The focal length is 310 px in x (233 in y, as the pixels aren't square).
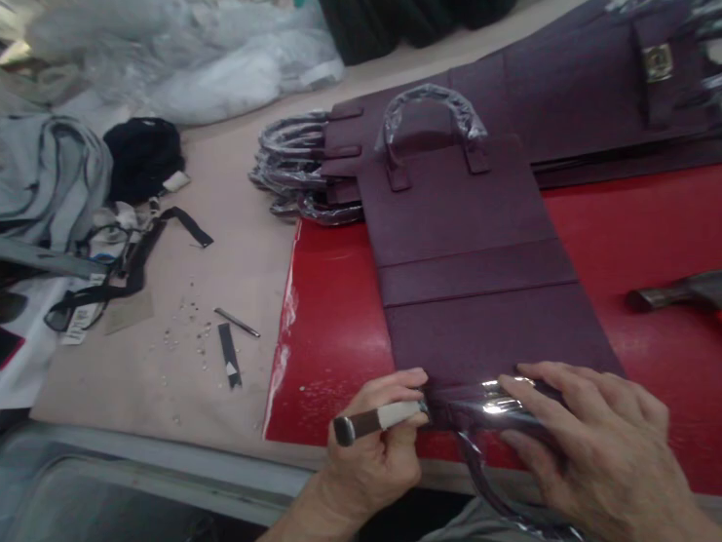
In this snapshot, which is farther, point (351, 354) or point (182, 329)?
point (182, 329)

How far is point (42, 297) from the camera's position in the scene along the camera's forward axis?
519 millimetres

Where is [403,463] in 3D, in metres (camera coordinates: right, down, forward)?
(0.031, 0.186, 0.213)

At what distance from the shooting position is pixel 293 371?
0.337 m

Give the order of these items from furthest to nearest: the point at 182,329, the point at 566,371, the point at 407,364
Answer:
the point at 182,329 → the point at 407,364 → the point at 566,371

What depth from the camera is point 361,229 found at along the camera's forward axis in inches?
15.91

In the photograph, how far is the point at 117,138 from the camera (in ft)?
2.047

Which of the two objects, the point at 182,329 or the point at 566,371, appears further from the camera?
the point at 182,329

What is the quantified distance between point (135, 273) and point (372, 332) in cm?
46.7

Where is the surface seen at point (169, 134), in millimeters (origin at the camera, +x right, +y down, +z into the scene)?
(-397, -374, 656)

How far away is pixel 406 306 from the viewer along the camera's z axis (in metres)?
0.328

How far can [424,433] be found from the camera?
0.873 ft

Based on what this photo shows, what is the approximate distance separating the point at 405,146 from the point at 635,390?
391 mm

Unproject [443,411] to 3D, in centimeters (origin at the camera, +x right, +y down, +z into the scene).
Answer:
(7.4, 16.8, 26.8)

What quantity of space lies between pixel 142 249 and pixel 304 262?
36.2 centimetres

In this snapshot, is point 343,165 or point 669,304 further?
point 343,165

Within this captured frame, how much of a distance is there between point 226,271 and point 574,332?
45.4 centimetres

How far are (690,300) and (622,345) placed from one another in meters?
0.067

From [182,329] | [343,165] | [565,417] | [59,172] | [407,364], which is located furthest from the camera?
[59,172]

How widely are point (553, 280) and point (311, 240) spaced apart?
0.939 feet

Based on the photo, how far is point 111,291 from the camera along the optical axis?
1.751 feet

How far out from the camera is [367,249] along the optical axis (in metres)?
0.386

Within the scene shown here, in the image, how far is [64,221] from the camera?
0.525 metres
